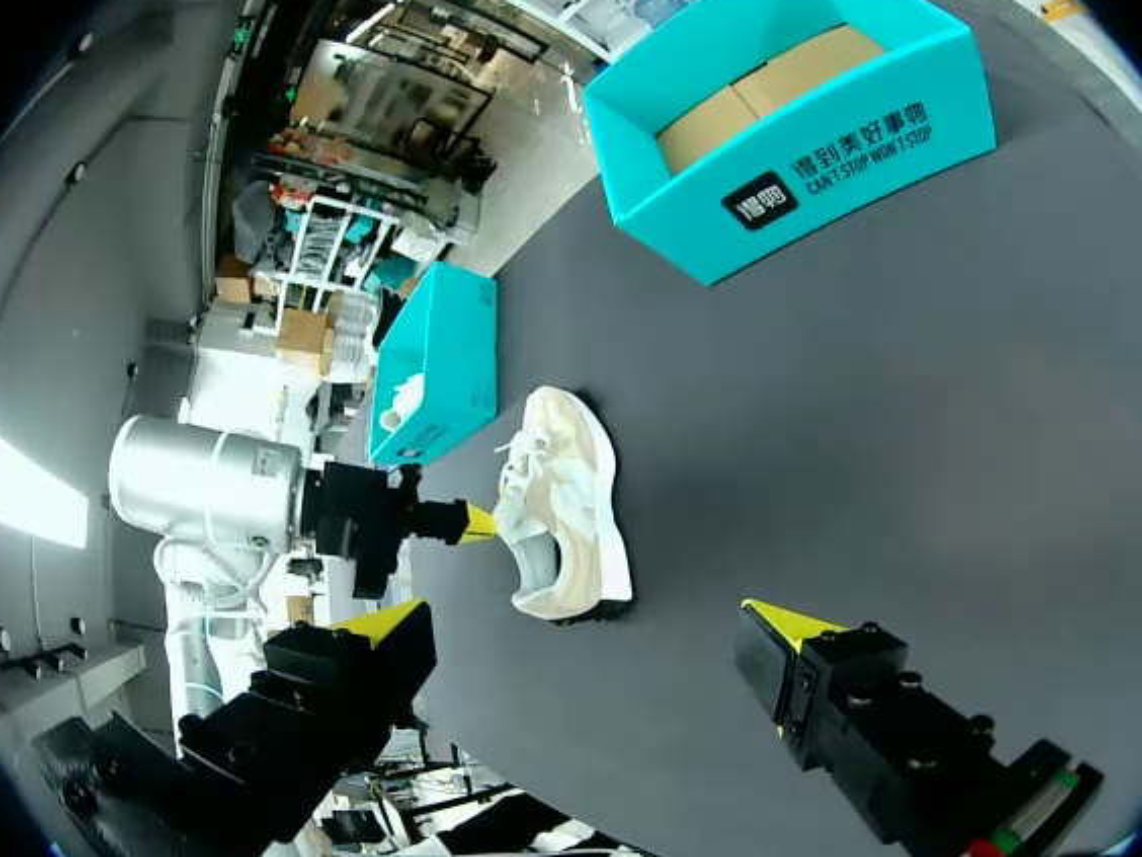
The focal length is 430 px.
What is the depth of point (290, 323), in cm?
233.9
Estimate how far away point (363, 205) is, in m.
2.630
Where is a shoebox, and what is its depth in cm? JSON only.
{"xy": [731, 106], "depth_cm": 38.6}
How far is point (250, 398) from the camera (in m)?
3.646
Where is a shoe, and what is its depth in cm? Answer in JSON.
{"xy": [555, 525], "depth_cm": 42.5}
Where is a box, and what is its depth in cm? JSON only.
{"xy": [300, 347], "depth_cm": 237.1}
